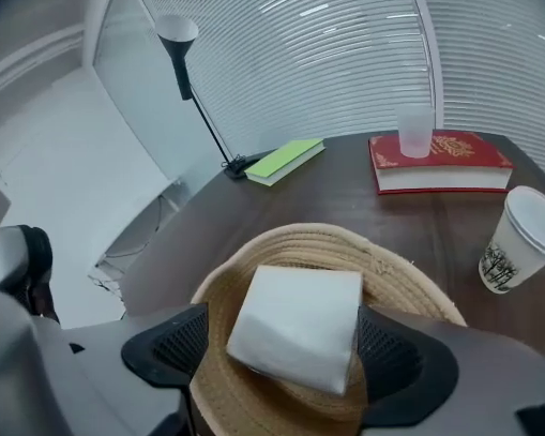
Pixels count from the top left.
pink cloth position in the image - Not in view.
